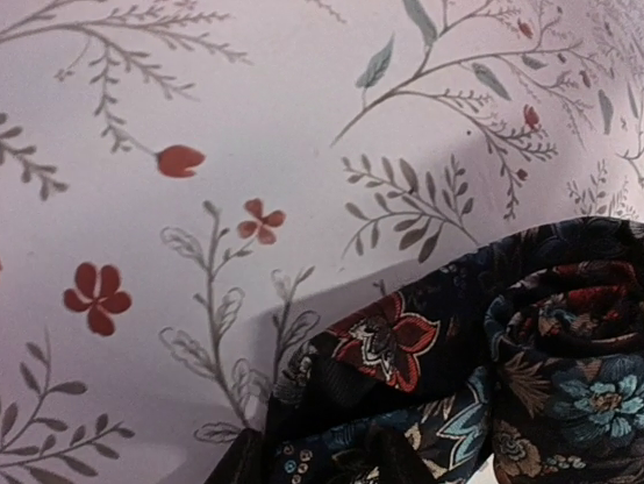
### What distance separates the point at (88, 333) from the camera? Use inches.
about 3.2 in

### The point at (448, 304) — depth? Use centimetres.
about 10.8 cm

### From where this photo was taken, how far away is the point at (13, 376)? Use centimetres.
about 7.3 cm

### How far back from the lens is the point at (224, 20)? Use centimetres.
about 10.2 cm

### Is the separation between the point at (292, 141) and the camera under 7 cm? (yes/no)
no

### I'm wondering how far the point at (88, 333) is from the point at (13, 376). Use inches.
about 1.0 in

